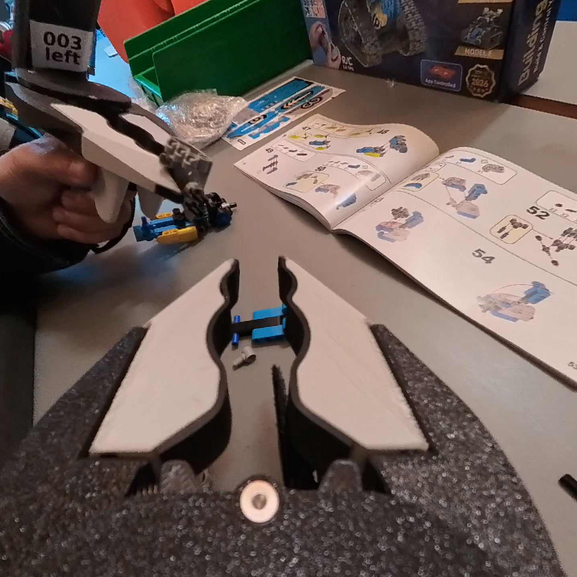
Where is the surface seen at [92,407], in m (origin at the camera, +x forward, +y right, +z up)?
(0.067, -0.043, -0.026)

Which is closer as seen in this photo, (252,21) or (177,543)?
(177,543)

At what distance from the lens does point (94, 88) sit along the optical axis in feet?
0.750

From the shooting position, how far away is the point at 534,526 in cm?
5.4

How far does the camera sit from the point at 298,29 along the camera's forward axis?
1.721 feet

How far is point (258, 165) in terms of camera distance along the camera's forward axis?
0.375m

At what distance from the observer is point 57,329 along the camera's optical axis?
0.280 m

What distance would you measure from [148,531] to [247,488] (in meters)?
0.016

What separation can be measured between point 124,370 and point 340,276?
19.0 cm

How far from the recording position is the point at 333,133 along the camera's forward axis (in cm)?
37.7

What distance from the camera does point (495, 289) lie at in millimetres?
209

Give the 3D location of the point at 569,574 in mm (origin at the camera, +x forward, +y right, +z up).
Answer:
(129, 106, -108)

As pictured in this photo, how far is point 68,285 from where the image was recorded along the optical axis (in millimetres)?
319

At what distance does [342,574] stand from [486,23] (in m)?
0.410

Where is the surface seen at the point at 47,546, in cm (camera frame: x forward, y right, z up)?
(4.3, -3.5, -3.7)

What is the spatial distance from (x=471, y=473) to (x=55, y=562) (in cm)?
6.8

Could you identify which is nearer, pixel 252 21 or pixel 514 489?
pixel 514 489

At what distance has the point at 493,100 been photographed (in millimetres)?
344

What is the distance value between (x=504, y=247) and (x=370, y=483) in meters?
0.215

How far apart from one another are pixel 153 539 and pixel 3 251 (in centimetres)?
31.5
